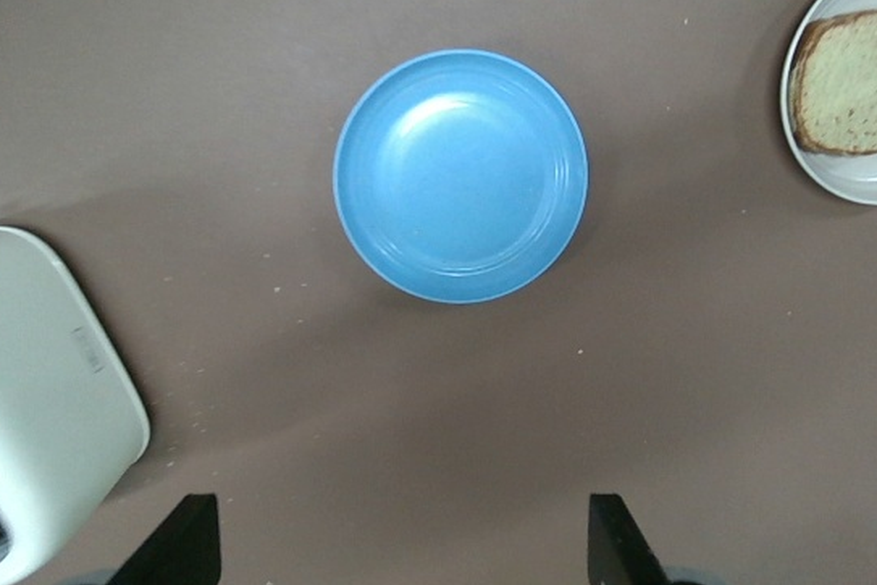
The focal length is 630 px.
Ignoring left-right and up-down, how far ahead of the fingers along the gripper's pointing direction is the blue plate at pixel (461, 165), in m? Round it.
About 0.35 meters, forward only.
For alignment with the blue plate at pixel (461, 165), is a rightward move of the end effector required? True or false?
True
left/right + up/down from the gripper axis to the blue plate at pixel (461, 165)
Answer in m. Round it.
Go 0.02 meters to the right and 0.11 meters up.
